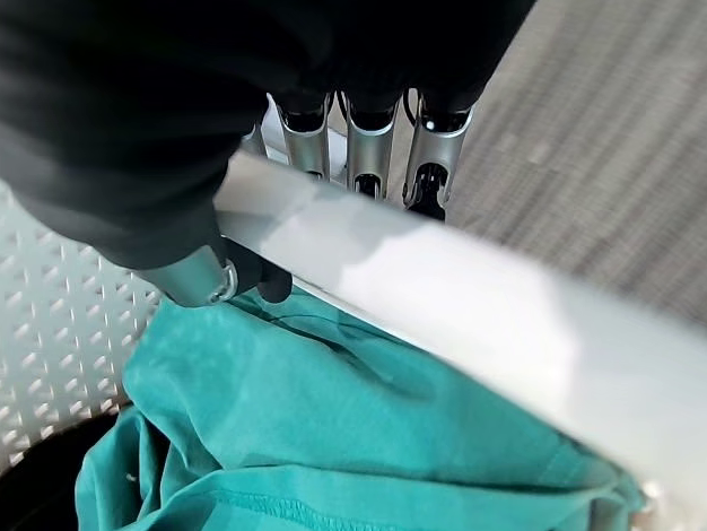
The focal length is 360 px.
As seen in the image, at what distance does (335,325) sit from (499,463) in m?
0.080

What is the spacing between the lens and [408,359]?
0.146 metres

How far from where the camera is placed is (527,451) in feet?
0.428

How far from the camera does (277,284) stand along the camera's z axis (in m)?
0.121

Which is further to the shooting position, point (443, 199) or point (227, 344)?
point (227, 344)

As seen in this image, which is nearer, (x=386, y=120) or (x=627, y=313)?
(x=627, y=313)

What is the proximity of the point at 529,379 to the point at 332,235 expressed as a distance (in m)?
0.052

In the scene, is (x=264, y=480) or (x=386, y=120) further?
(x=264, y=480)

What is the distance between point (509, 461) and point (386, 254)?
10.1 centimetres

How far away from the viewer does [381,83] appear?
73 millimetres

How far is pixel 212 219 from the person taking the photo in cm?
7.5

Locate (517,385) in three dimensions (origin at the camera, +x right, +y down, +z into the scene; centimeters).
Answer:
(3.2, 2.4, 7.1)

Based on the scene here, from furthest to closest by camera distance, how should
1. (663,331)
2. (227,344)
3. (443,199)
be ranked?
(227,344) → (443,199) → (663,331)

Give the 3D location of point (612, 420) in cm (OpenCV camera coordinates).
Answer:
(4.5, 2.7, 6.3)

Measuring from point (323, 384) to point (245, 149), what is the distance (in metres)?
0.097

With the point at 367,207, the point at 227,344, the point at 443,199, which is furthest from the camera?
the point at 227,344

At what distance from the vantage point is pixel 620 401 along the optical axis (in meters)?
0.062

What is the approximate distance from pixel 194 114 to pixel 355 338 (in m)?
0.120

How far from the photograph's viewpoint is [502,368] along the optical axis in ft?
0.235

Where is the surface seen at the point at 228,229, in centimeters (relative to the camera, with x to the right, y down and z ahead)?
(-3.5, -1.0, 9.8)

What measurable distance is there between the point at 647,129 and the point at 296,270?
91.4cm

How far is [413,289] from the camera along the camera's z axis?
0.261ft

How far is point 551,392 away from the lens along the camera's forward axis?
0.222 feet
